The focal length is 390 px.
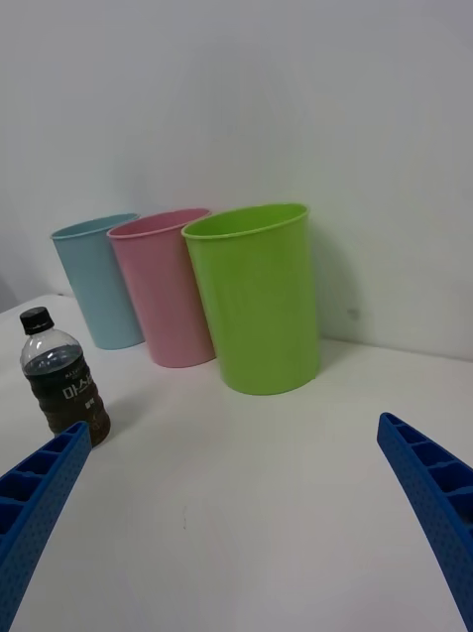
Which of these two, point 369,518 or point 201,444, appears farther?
point 201,444

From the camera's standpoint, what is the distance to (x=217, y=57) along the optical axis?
1.742ft

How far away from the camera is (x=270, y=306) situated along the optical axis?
0.471m

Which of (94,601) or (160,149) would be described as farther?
(160,149)

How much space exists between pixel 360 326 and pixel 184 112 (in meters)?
0.425

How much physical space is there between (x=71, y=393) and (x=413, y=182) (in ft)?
1.550

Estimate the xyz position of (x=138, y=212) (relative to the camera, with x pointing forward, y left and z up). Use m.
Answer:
(0.763, 0.192, 0.202)

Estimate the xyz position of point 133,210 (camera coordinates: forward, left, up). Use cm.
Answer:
(77.0, 20.4, 20.8)

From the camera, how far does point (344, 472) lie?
38.6 centimetres

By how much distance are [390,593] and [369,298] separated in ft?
1.212

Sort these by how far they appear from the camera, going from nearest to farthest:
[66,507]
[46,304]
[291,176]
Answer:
[66,507], [291,176], [46,304]

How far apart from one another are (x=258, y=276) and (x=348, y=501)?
0.249 m

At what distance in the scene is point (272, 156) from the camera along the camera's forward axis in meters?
0.550

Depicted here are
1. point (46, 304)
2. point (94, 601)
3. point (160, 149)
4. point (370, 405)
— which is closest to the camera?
point (94, 601)

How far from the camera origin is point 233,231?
1.892 feet

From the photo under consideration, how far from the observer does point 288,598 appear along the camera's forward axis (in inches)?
11.35

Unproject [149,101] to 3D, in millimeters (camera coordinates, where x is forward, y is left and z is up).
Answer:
(629, 142, 349)

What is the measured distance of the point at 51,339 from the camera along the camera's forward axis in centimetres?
43.8

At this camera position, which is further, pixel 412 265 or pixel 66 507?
pixel 412 265

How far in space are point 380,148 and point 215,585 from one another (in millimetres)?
484

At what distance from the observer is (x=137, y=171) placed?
0.714 meters

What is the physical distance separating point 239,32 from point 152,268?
1.076 feet

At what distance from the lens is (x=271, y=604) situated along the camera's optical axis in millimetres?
287
